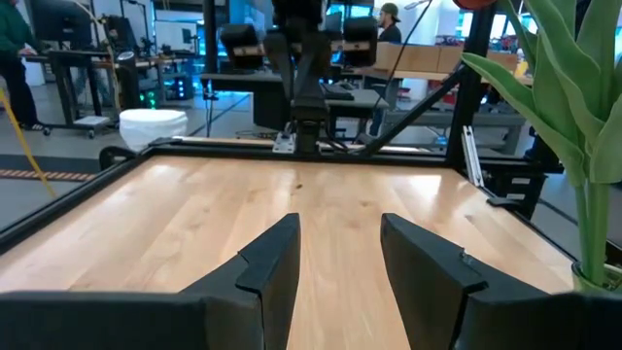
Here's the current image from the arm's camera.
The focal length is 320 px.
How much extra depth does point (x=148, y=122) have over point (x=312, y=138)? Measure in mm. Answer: around 1515 mm
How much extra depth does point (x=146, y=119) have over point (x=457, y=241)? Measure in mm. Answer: around 1835 mm
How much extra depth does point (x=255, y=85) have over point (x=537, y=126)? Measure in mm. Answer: around 1127 mm
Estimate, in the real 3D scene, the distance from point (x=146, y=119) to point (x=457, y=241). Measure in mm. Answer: around 2391 mm
